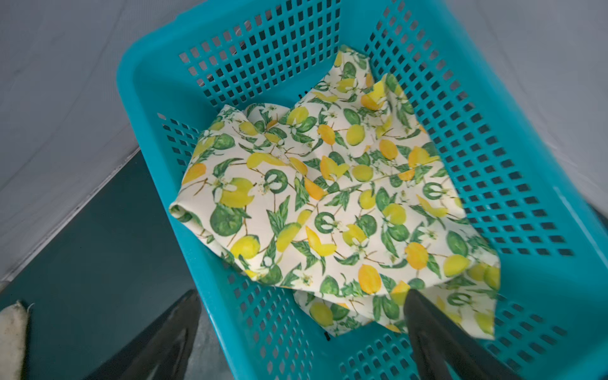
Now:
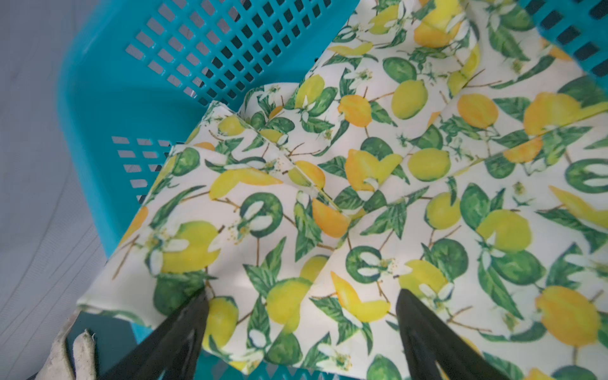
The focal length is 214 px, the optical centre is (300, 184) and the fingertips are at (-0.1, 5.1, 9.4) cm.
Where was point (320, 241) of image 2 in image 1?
[308, 201]
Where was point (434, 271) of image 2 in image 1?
[360, 231]
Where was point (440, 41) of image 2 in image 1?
[373, 107]
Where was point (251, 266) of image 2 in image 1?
[271, 211]
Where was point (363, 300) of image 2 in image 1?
[322, 243]
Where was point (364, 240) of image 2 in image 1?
[326, 208]
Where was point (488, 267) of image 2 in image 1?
[385, 231]
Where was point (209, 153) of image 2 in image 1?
[241, 140]
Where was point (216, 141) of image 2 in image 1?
[239, 135]
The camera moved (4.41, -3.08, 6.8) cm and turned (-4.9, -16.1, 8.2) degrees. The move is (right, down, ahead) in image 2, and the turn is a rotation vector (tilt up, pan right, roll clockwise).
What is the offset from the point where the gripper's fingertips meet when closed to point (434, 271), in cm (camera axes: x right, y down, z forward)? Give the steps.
In image 1: (360, 231)
Lens distortion: small
Corrected for the turn = (360, 231) rotated by (4.9, 16.1, -8.2) degrees = (437, 202)
Disparity in y = 202 − 271 = -69 px
Pixels from centre = 202 − 184 = 18 px
Depth = (focal length × move down − pixels from centre × move ahead) ÷ disparity = (214 × (-3.08) − 18 × 6.8) ÷ (-69) = (-659.12 − 122.4) ÷ (-69) = -781.52 ÷ (-69) = 11.3 cm
Right of the camera ≈ 7.1 cm
Down from the camera ≈ 4.3 cm
Offset = (right, down, depth) − fingertips = (7.1, 4.3, 11.3) − (-0.1, 5.1, 9.4) = (7.2, -0.8, 1.9) cm
Between the fingers? no
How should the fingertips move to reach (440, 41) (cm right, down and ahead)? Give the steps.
In image 1: (373, 107)
Lens distortion: small
Corrected for the turn = (373, 107) rotated by (4.9, 16.1, -8.2) degrees = (438, 56)
Disparity in y = 56 − 41 = 15 px
Pixels from centre = 56 − 184 = -128 px
Depth = (focal length × move down − pixels from centre × move ahead) ÷ disparity = (214 × (-3.08) − (-128) × 6.8) ÷ 15 = (-659.12 − (-870.4)) ÷ 15 = 211.28 ÷ 15 = 14.1 cm
Right of the camera ≈ 9.2 cm
Down from the camera ≈ -8.9 cm
Offset = (right, down, depth) − fingertips = (9.2, -8.9, 14.1) − (-0.1, 5.1, 9.4) = (9.3, -14.0, 4.7) cm
Between the fingers? no
